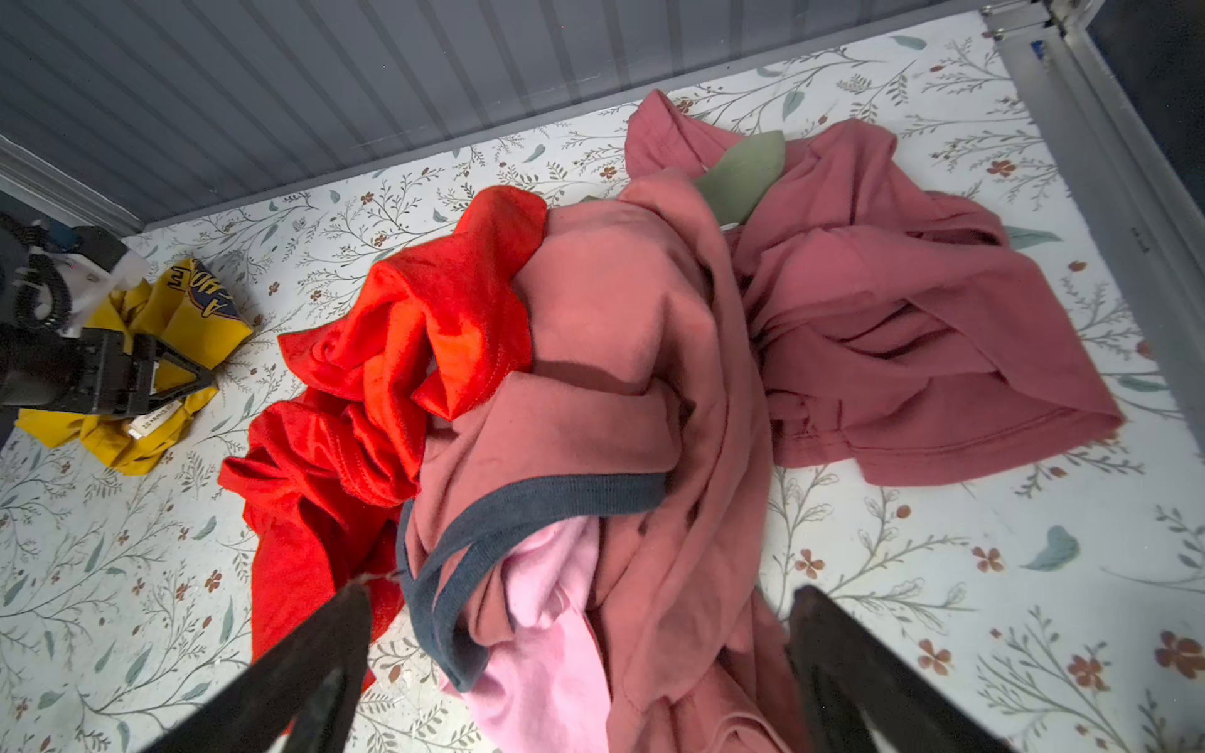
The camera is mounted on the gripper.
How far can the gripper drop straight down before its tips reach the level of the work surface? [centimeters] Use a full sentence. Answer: The fingertips are 18.4 cm off the work surface.
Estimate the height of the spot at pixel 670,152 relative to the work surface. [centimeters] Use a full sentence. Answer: Measured up from the work surface, the spot at pixel 670,152 is at 1.6 cm.
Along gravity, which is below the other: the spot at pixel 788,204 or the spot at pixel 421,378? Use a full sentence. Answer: The one that's lower is the spot at pixel 788,204.
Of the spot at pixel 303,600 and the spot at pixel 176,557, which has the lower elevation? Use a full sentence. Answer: The one that's lower is the spot at pixel 176,557.
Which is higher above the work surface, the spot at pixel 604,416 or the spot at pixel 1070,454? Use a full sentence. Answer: Of the spot at pixel 604,416 and the spot at pixel 1070,454, the spot at pixel 604,416 is higher.
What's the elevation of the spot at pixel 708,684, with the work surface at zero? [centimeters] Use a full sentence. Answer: The spot at pixel 708,684 is 4.1 cm above the work surface.
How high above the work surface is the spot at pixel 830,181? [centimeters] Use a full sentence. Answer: Relative to the work surface, the height of the spot at pixel 830,181 is 4.8 cm.
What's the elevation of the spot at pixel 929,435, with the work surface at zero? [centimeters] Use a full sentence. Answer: Measured up from the work surface, the spot at pixel 929,435 is at 1.7 cm.
